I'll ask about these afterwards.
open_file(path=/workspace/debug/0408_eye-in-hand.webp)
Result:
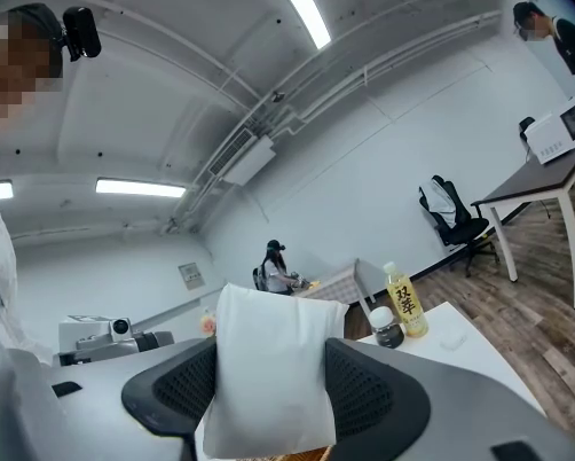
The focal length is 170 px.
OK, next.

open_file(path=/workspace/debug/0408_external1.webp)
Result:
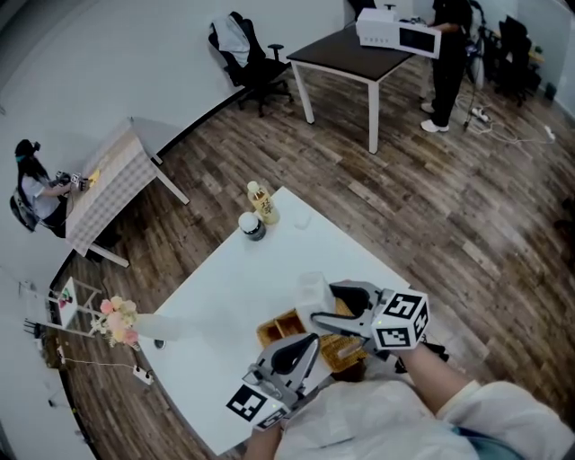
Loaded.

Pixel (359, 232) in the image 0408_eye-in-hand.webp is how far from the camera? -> The depth is 7.6 ft.
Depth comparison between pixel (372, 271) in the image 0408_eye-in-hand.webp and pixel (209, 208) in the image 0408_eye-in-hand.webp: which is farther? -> Pixel (209, 208) in the image 0408_eye-in-hand.webp, I'd say.
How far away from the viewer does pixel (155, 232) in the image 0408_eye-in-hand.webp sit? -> Pixel (155, 232) in the image 0408_eye-in-hand.webp sits about 8.9 ft away.
